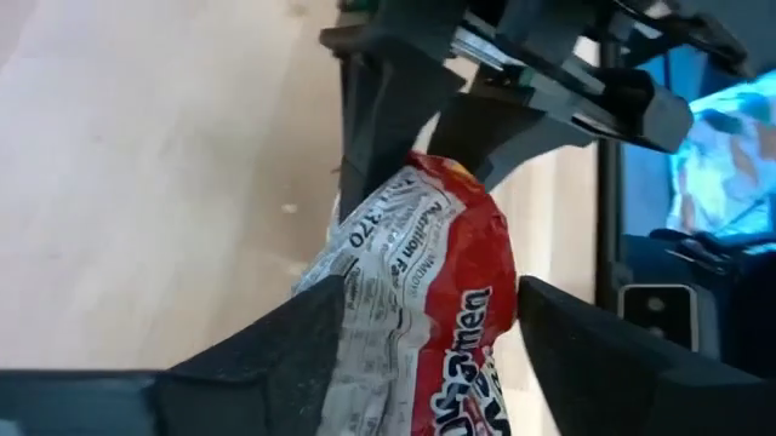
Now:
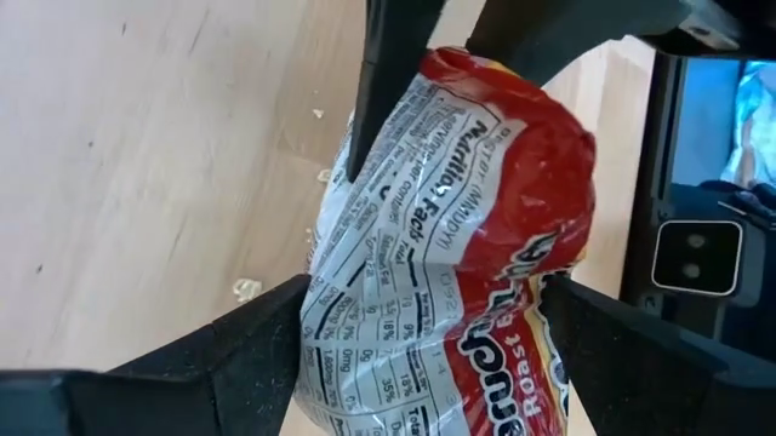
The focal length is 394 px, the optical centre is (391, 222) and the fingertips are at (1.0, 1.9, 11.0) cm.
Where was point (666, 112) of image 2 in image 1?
[612, 169]
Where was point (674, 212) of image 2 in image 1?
[633, 275]
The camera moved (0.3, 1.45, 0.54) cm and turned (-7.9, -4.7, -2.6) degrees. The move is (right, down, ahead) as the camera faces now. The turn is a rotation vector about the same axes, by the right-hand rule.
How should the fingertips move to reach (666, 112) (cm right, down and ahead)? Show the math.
In image 1: (612, 169)
Lens distortion: small
Corrected for the turn = (612, 169) rotated by (7.9, 4.7, 2.6) degrees = (667, 120)
Parallax in y = 120 − 112 = 8 px, too small to triangulate
Estimated depth ≈ 27.0 cm
Right of the camera ≈ 19.1 cm
Down from the camera ≈ -7.7 cm
Offset = (right, down, depth) − fingertips = (19.1, -7.7, 27.0) − (1.0, 1.9, 11.0) = (18.1, -9.6, 16.0) cm
Between the fingers? no
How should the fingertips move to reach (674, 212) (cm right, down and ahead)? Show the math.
In image 1: (633, 275)
Lens distortion: small
Corrected for the turn = (633, 275) rotated by (7.9, 4.7, 2.6) degrees = (675, 234)
Parallax in y = 234 − 212 = 22 px
Pixels from centre = 234 − 222 = 12 px
Depth = (focal length × move down − pixels from centre × move ahead) / parallax = (394 × 1.45 − 12 × 0.54) / 22 = (571.3 − 6.48) / 22 = 564.82 / 22 = 25.7 cm
Right of the camera ≈ 18.7 cm
Down from the camera ≈ -0.6 cm
Offset = (right, down, depth) − fingertips = (18.7, -0.6, 25.7) − (1.0, 1.9, 11.0) = (17.7, -2.5, 14.7) cm
Between the fingers? no
